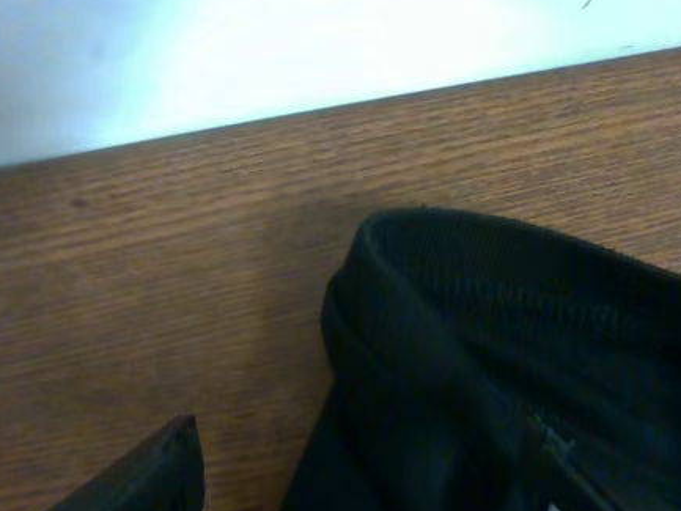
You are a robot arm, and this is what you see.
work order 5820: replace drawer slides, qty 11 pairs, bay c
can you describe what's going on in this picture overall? a piece of dark fabric, probably a garment, is bunched up with a folded band standing up in the middle. it's seen up close against brown wood grain, with a bright pale area across the top. dark gripper parts poke in at the bottom edge, and the shot is a bit blurry.
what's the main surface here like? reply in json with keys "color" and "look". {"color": "brown", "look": "wood grain"}
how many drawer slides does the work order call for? it calls for 11 pairs of drawer slides.
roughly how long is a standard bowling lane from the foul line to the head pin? it's about 60 feet, or a little over 18 meters.
Does the surface at (285,143) appear deeper in the image than the surface at (315,503)? Yes or no? Yes.
For this image, determine the depth of the ribbed collar at (521,291). ~0.116 m.
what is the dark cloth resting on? the dark cloth is on a brown wood-grain surface.
